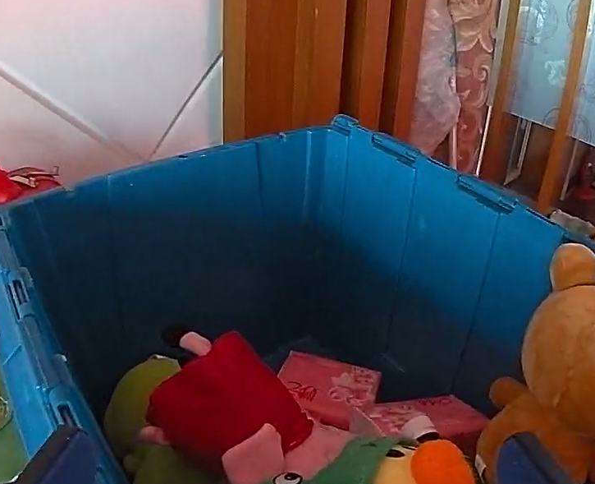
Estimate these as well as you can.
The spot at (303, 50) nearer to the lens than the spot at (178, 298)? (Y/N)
N
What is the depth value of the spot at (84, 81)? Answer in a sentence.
From the viewpoint of this photo, the spot at (84, 81) is 71.2 centimeters away.
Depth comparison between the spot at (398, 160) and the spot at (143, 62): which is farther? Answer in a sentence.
Comparing the spot at (143, 62) and the spot at (398, 160), the more distant object is the spot at (143, 62).
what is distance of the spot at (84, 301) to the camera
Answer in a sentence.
The spot at (84, 301) is at a depth of 47.1 centimeters.
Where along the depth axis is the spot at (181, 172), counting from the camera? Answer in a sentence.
The estimated depth of the spot at (181, 172) from the camera is 49.4 centimeters.
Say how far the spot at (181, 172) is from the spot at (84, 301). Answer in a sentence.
distance from the spot at (181, 172) to the spot at (84, 301) is roughly 16.2 centimeters
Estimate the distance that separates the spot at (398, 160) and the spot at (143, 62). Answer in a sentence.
The 3D distance between the spot at (398, 160) and the spot at (143, 62) comes to 49.7 centimeters.
